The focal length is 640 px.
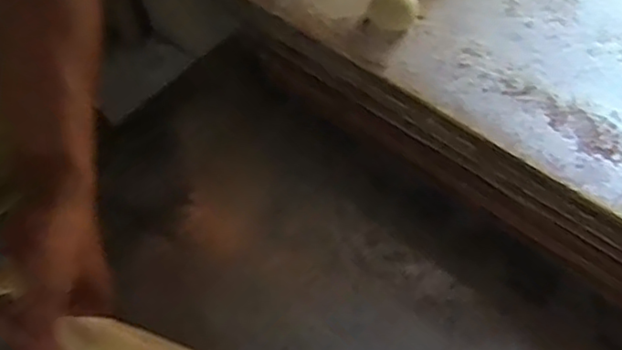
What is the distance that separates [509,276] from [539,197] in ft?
0.249

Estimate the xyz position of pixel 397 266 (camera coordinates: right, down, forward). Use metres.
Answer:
(0.075, 0.078, 0.544)

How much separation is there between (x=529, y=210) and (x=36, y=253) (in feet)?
1.230

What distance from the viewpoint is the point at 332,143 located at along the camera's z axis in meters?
0.621

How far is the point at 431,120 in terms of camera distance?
540 millimetres

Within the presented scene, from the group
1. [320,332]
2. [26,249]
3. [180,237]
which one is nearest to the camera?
[26,249]

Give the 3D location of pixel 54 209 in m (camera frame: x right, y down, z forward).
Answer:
(-0.179, 0.024, 0.483)

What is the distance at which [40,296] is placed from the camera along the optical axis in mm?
464

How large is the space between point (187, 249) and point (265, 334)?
106 mm

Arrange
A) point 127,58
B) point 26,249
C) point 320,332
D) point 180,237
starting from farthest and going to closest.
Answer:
point 127,58 > point 180,237 > point 320,332 > point 26,249

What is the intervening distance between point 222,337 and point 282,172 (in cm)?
16.6

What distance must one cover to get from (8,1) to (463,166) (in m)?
0.377

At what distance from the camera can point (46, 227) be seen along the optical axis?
0.474 m

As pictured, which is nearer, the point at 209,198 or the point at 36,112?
the point at 36,112

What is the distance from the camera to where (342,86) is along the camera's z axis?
59.8cm

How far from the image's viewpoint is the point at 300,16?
0.584 metres

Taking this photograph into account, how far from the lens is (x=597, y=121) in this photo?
500 mm

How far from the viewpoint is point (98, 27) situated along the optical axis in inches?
21.55

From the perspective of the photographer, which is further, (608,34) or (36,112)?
(608,34)

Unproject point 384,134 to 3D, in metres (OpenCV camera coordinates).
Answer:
(0.070, -0.038, 0.593)

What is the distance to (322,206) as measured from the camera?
589 mm

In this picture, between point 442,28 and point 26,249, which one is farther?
point 442,28

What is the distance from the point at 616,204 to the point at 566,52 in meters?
0.155
